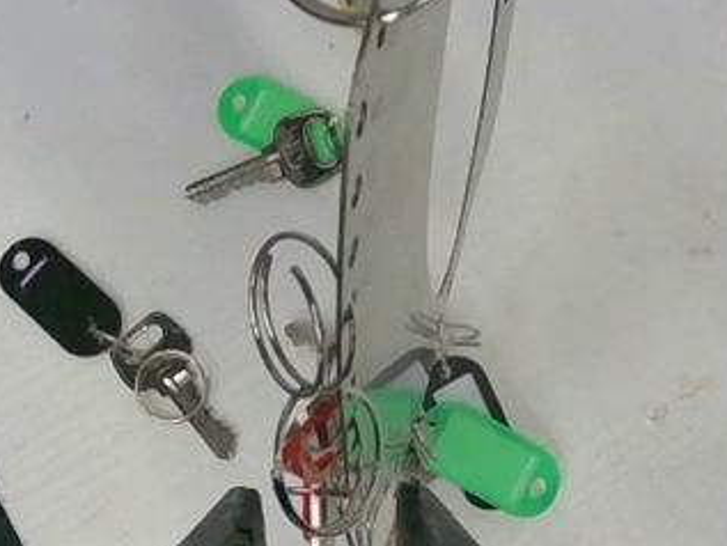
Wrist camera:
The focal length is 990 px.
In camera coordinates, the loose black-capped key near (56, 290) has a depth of 32cm.
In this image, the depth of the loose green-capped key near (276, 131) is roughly 32cm.
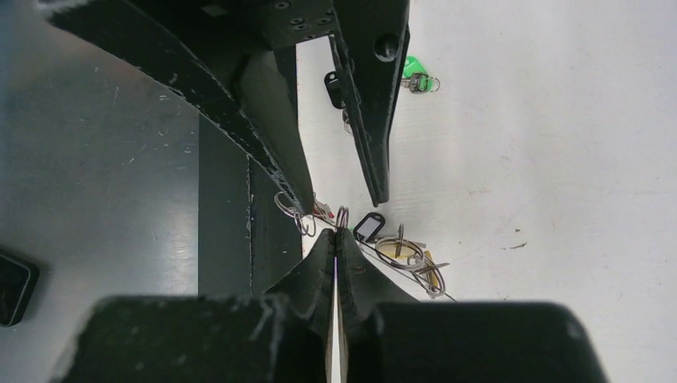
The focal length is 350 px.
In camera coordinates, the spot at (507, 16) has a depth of 38cm.
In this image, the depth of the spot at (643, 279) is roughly 33cm.
